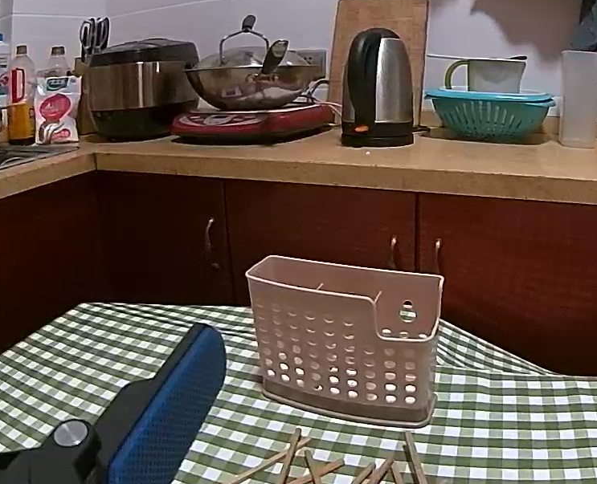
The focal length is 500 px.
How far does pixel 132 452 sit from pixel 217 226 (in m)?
0.879

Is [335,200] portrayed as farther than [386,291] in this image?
Yes

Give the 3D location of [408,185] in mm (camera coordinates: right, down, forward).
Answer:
(170, -88, 751)

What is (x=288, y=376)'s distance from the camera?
50.5 cm

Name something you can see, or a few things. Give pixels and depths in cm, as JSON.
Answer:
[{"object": "perforated utensil holder", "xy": [346, 339], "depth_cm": 45.1}, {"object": "checked counter", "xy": [579, 452], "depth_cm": 38.2}]

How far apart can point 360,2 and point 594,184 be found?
2.848 ft

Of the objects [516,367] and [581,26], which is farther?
[581,26]

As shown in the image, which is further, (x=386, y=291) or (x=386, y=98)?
(x=386, y=98)

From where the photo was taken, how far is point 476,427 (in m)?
0.447

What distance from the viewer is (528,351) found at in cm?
77.2

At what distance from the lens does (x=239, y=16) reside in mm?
1402

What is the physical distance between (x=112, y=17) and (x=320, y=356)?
64.86 inches

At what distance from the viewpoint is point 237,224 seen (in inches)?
36.59

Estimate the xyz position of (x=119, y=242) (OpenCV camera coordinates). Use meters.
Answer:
(-0.417, 0.008, 1.090)

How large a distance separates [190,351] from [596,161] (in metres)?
0.874

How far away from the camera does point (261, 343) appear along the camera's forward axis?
1.676 ft

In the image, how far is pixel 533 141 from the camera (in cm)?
97.7

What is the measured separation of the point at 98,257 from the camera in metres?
1.098
